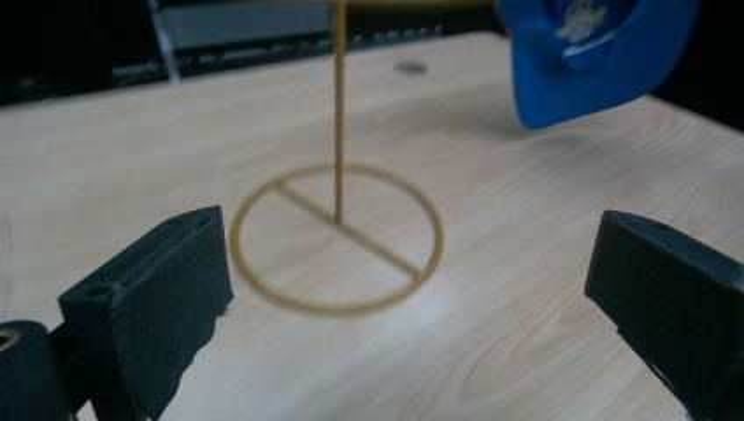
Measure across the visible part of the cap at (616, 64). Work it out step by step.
Actual size ≈ 14.5 cm
Endpoints: (513, 64), (674, 64)
Apparent size = 674 − 513 = 161 px
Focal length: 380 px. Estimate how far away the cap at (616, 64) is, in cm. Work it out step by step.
Depth = focal length × actual size / apparent size = 380 × 14.5 / 161 = 34.2 cm
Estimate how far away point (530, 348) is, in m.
0.229
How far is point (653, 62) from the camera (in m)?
0.355
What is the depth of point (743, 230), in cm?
32.6
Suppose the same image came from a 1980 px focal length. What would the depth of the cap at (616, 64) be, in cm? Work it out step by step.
Depth = focal length × actual size / apparent size = 1980 × 14.5 / 161 = 178.3 cm
